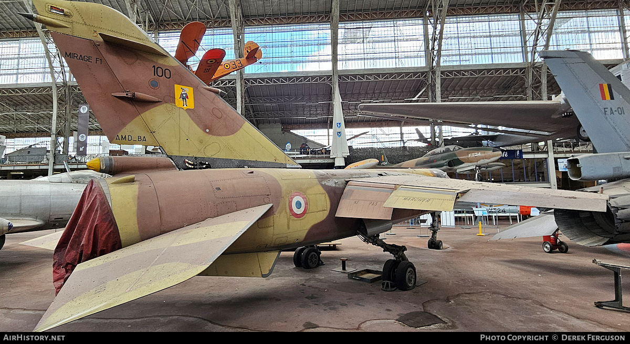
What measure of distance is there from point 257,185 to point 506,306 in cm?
438

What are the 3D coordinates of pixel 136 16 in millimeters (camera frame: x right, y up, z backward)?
(-12812, 11208, -23031)

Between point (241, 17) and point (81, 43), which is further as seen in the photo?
point (241, 17)

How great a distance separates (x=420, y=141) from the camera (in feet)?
85.9

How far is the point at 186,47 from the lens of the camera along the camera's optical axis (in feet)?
27.9

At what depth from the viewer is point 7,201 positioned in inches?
335

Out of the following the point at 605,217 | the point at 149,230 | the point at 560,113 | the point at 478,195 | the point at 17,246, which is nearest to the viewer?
the point at 149,230

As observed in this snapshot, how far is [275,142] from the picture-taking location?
36.8 metres

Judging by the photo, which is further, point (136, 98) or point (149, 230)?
point (136, 98)

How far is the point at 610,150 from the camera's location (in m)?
7.23

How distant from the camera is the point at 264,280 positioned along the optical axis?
7.00 metres

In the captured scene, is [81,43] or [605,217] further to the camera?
[605,217]

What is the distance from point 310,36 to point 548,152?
21515 mm

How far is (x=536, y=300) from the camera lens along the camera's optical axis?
17.7 feet

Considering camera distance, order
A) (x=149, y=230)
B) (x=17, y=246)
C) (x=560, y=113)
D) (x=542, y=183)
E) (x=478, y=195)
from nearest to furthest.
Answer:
(x=149, y=230), (x=478, y=195), (x=560, y=113), (x=17, y=246), (x=542, y=183)

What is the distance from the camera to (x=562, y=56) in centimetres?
729

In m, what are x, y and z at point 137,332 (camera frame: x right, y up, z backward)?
(-2.28, -2.06, -4.12)

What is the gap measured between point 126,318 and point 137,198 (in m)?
1.96

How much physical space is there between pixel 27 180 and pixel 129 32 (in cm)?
719

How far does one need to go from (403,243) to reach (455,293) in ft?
23.6

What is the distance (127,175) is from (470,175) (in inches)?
1279

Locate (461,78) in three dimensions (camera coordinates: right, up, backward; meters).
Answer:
(13.05, 8.34, -28.59)

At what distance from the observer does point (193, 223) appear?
14.2ft
